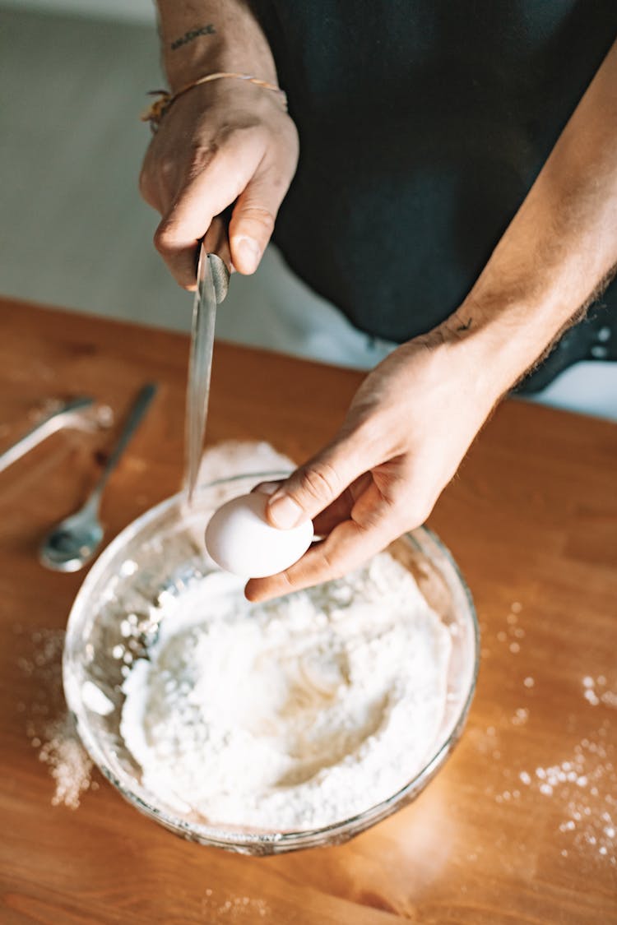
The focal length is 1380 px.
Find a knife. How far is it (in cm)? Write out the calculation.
Location: (201, 358)
Opposite edges: (188, 501), (201, 242)
Size in pixels = sqrt((201 - 188)^2 + (501 - 242)^2) = 259 px
Actual size ≈ 13.5 cm
Depth = focal length * actual size / size in pixels = 1380 * 13.5 / 259 = 71.9 cm
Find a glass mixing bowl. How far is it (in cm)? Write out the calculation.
Location: (136, 620)
Opposite edges: (67, 631), (474, 686)
Size in pixels = sqrt((474 - 67)^2 + (686 - 631)^2) = 411 px
Actual size ≈ 22.9 cm
Depth = focal length * actual size / size in pixels = 1380 * 22.9 / 411 = 76.9 cm
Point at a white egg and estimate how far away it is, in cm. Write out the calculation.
Location: (253, 538)
Opposite edges: (206, 527), (305, 552)
Size in pixels = sqrt((305 - 206)^2 + (552 - 527)^2) = 102 px
Actual size ≈ 5.3 cm
Depth = focal length * actual size / size in pixels = 1380 * 5.3 / 102 = 71.7 cm
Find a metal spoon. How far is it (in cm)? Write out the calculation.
Location: (87, 520)
Opposite edges: (57, 570), (154, 385)
Size in pixels = sqrt((154 - 57)^2 + (570 - 385)^2) = 209 px
Actual size ≈ 12.7 cm
Depth = focal length * actual size / size in pixels = 1380 * 12.7 / 209 = 83.9 cm
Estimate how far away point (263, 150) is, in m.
0.770
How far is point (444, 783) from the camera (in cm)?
73.8
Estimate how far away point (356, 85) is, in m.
0.831
